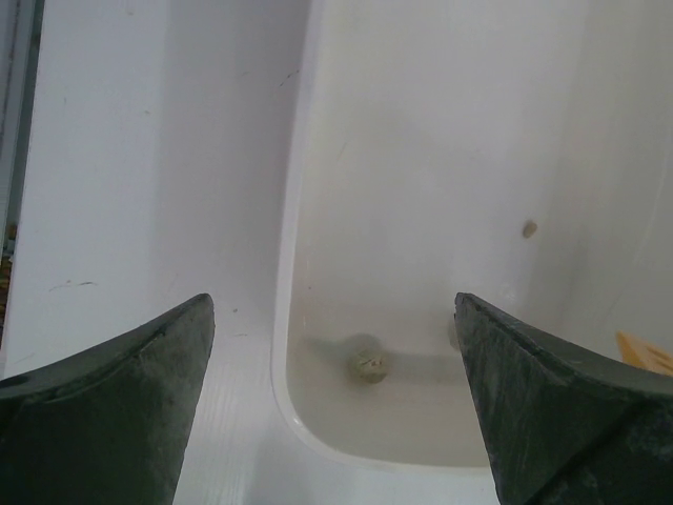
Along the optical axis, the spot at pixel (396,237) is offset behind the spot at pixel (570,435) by 11 inches.
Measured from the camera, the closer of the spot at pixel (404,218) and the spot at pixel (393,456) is the spot at pixel (393,456).
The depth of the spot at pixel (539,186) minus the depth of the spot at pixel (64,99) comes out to 3 inches.
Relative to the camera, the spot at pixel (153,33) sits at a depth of 12 inches.
